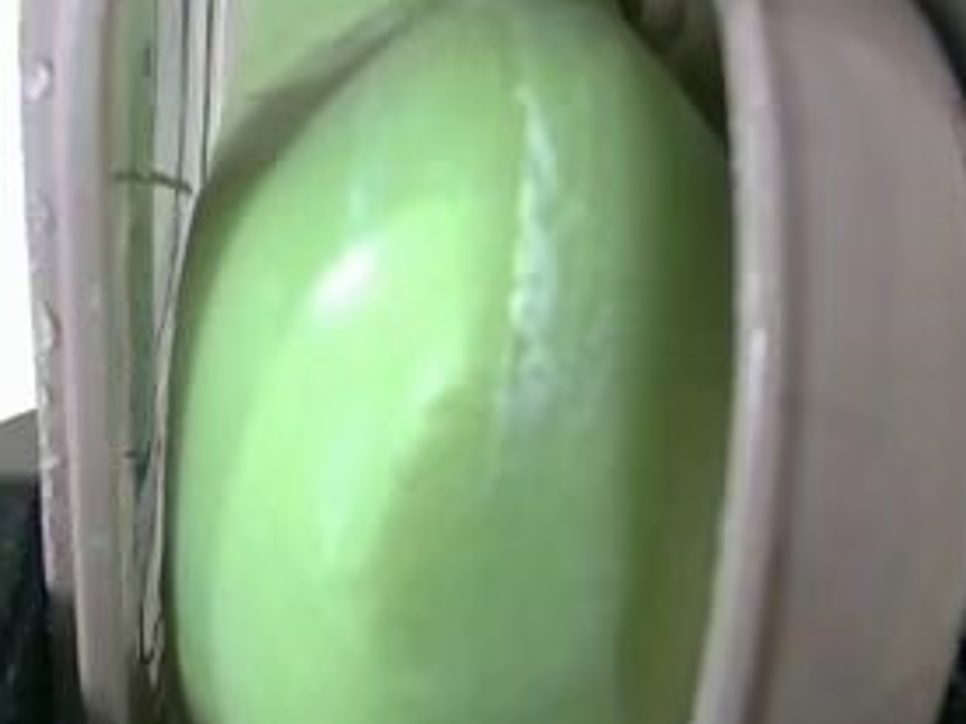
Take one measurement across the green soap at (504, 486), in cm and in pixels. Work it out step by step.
Physical span: about 2.3 cm
Opposite edges: (172, 472), (717, 495)
Span in the image = sqrt((717 - 172)^2 + (495 - 472)^2) = 545 px
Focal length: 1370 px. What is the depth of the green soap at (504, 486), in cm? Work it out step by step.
Distance from the camera = focal length * physical span / span in the image = 1370 * 2.3 / 545 = 5.8 cm
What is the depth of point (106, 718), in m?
0.066
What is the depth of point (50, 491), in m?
0.063
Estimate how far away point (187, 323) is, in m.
0.062
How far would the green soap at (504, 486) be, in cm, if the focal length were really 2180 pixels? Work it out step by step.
Distance from the camera = focal length * physical span / span in the image = 2180 * 2.3 / 545 = 9.2 cm
